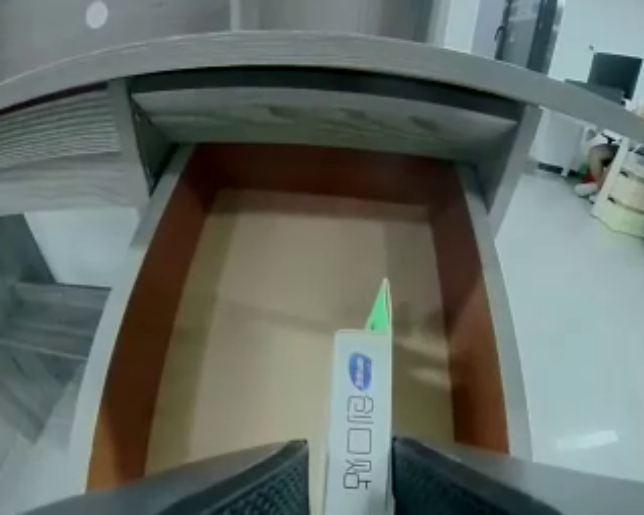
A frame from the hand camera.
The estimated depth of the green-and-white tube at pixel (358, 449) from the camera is 8.6 centimeters.
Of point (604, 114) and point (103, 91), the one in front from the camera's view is point (604, 114).
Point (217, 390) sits 16.2 centimeters from the camera.
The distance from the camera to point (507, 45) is 276.5 centimeters.
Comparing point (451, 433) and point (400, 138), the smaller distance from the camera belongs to point (451, 433).
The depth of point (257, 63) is 10.1 centimeters.
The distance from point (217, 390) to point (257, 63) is 16.2 centimeters.
